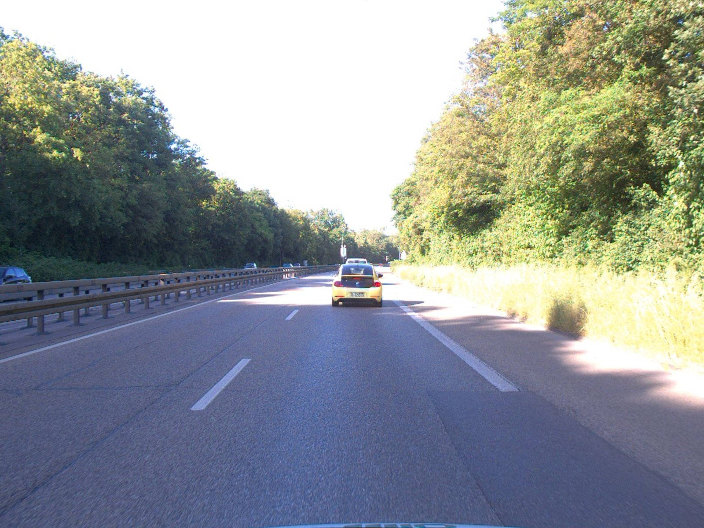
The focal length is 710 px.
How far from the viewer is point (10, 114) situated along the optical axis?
53.6 m

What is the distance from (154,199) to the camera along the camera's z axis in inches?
2787

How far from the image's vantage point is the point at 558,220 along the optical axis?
1169 inches

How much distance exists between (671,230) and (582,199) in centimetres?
914

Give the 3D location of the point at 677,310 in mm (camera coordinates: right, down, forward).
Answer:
(5216, 710, 11296)

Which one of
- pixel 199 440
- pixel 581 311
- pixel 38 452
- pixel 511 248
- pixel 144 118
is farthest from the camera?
pixel 144 118

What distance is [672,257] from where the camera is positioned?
18.2m

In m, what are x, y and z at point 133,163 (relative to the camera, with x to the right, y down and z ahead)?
(-22.69, -9.95, 73.96)

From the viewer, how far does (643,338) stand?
12.3 meters

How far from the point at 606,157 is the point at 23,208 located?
41246 millimetres

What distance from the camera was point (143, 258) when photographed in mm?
77714

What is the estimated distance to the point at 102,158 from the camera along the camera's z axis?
6277 centimetres

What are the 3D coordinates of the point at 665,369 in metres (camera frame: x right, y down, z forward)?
(4.78, 1.53, 10.80)

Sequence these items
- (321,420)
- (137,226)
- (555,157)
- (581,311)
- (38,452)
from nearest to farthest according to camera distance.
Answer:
(38,452) → (321,420) → (581,311) → (555,157) → (137,226)

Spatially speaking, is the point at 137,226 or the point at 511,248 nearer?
the point at 511,248

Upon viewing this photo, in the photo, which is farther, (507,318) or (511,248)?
(511,248)

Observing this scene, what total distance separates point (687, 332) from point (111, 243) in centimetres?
6624

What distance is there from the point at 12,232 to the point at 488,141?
32513 millimetres

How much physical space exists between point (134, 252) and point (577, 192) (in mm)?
55132

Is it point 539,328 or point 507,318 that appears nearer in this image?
point 539,328

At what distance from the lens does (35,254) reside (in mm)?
53076

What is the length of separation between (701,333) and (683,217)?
9074mm

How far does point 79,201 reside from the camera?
54207mm
